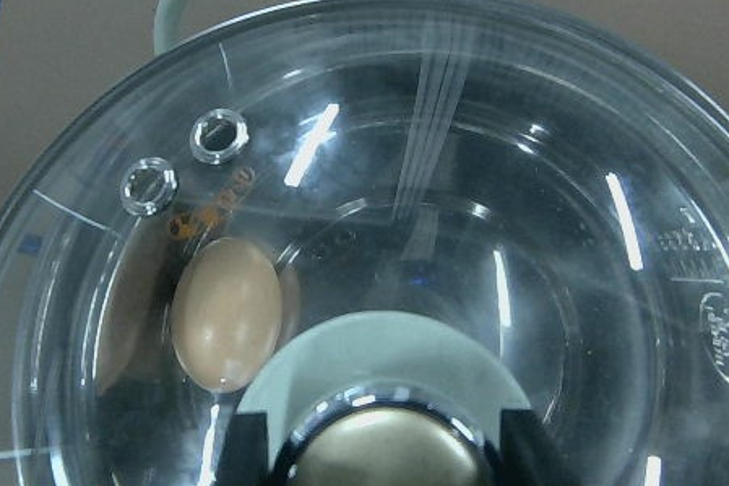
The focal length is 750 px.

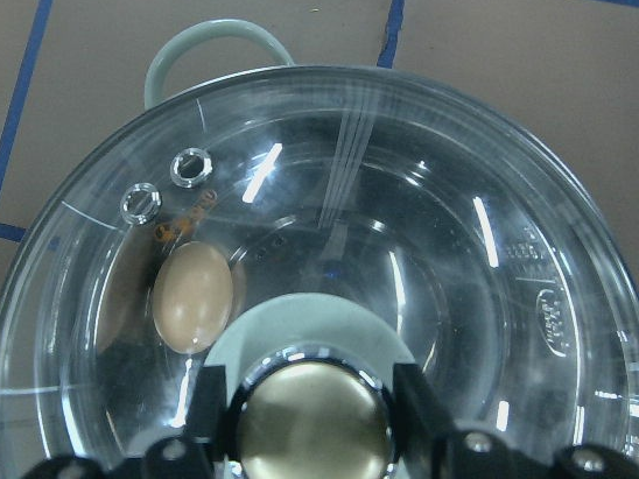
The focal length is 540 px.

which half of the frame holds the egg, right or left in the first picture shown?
left
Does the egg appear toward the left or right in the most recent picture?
left
